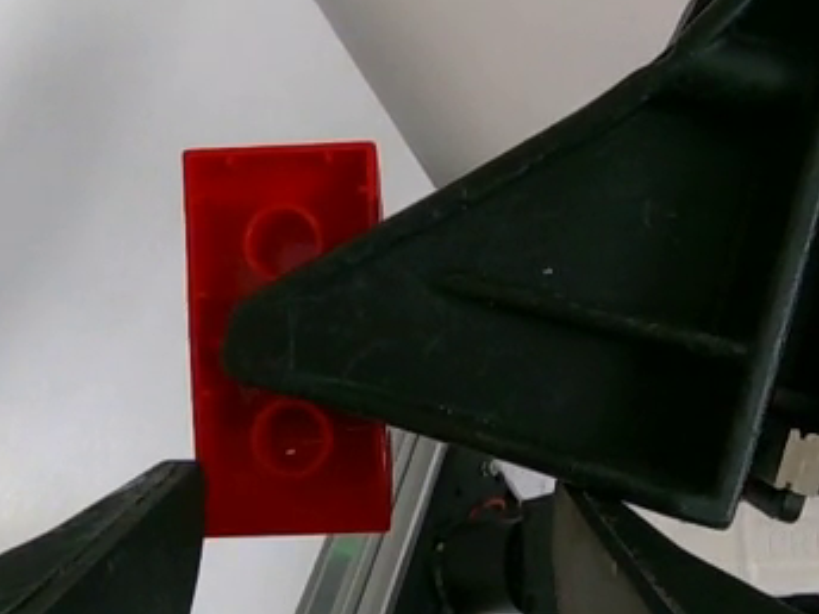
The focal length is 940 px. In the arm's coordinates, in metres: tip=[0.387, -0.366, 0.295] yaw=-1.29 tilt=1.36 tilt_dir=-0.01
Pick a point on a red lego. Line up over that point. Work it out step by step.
Red lego: pixel (291, 465)
Going straight down, the gripper lands at: (350, 492)
Offset right in the image ≈ -0.006 m
Offset up in the image ≈ 0.005 m
Image right, in the arm's axes = (cos(yaw), sin(yaw)) = (cos(-1.29), sin(-1.29)) = (0.277, -0.961)
Image up, in the arm's axes = (-sin(yaw), cos(yaw)) = (0.961, 0.277)
Move = offset right × image right + offset up × image up = -0.006 × (0.277, -0.961) + 0.005 × (0.961, 0.277) = (0.003, 0.007) m
New position = tip + move = (0.387, -0.366) + (0.003, 0.007) = (0.390, -0.359) m
Distance to move = √(0.003² + 0.007²) = 0.008 m
Lined up before moving (within 0.02 m)? 0.008 < 0.02, so yes
